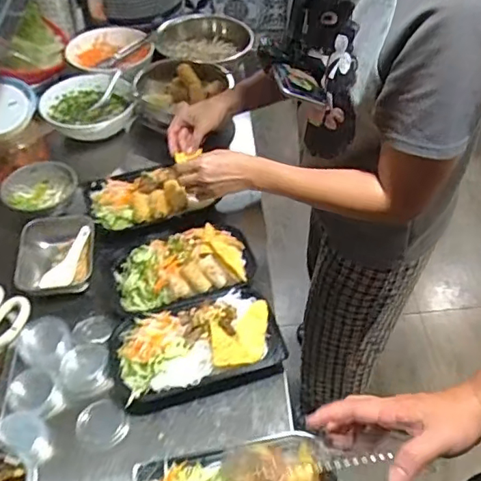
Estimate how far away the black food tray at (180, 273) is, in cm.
80.0
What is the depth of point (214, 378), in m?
0.693
